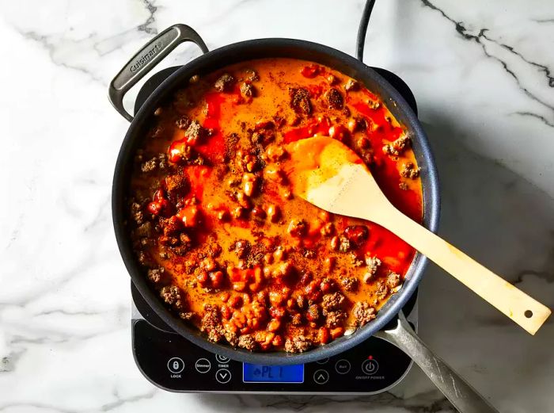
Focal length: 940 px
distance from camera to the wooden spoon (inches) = 36.2
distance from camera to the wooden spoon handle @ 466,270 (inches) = 34.7
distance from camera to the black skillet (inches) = 37.2
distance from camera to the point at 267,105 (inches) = 37.7
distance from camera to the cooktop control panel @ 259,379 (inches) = 38.8
